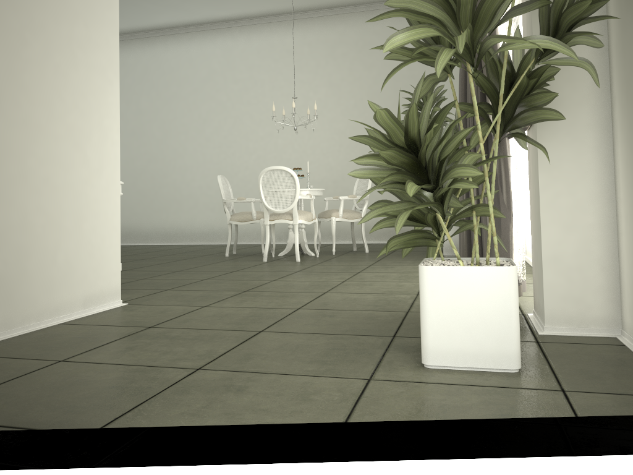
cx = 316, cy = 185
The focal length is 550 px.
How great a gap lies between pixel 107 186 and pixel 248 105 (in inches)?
258

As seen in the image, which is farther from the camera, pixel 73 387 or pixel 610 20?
pixel 610 20

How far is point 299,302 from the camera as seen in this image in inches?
130

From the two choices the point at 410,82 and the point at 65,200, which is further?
the point at 410,82

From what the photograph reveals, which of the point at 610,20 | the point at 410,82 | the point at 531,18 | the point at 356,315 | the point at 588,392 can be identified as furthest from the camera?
the point at 410,82

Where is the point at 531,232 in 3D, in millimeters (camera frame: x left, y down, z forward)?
(-1079, 235, 2732)

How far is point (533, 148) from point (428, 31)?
110 centimetres

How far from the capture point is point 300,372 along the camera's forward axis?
6.15 feet

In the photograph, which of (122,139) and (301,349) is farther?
(122,139)

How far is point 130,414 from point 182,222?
866 centimetres

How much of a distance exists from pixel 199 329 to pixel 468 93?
188 cm

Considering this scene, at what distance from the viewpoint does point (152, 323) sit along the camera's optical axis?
278 centimetres

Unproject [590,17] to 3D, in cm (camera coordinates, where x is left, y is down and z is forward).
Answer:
(-94, -58, 188)

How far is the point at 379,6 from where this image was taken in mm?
9127

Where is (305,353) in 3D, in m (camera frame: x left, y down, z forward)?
(0.04, 0.65, 2.13)

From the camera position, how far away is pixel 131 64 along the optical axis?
34.0 ft

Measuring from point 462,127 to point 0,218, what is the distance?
6.93 feet

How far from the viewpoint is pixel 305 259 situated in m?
6.29

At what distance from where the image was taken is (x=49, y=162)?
2.85 metres

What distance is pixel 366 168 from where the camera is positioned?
73.8 inches

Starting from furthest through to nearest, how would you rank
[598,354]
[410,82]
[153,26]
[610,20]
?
[153,26], [410,82], [610,20], [598,354]

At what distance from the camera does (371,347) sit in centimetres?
219

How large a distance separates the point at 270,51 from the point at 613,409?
8832 millimetres
